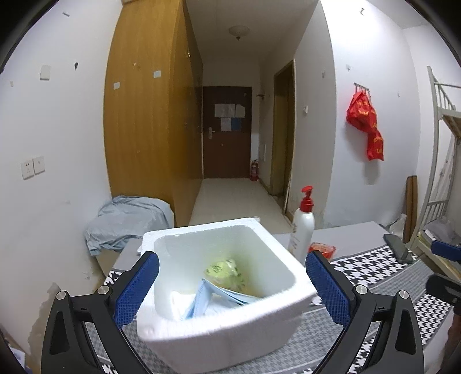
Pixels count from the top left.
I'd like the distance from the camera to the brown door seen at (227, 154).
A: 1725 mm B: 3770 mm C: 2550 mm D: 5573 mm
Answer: B
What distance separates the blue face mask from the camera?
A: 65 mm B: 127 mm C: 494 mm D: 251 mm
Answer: D
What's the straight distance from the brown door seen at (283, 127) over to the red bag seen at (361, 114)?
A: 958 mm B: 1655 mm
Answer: B
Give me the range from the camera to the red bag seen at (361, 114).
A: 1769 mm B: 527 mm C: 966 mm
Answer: C
